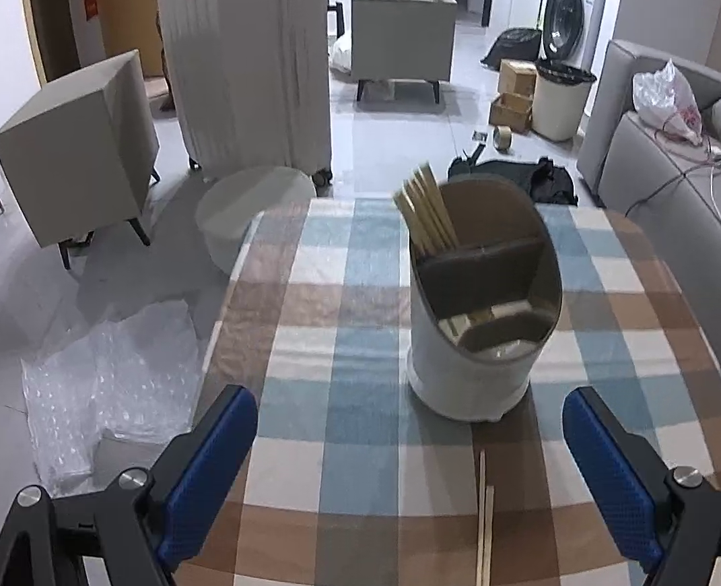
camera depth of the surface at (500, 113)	1458 mm
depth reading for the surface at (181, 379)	760 mm
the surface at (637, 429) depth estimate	319 mm
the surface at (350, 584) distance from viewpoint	255 mm
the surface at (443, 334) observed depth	270 mm
